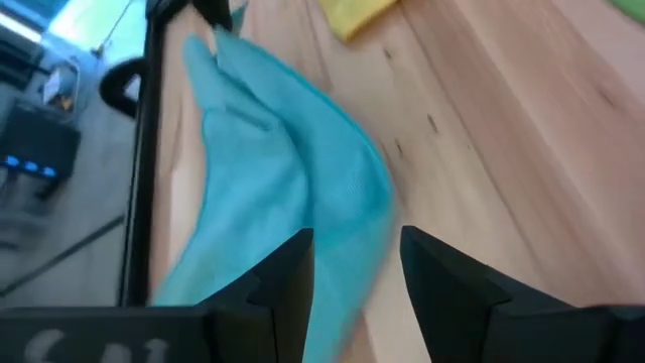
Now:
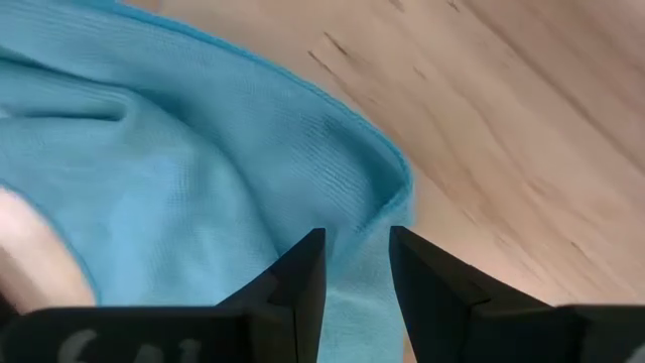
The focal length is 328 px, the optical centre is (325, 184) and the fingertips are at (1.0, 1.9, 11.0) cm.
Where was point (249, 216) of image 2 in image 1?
[300, 209]
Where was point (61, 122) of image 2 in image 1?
[245, 123]
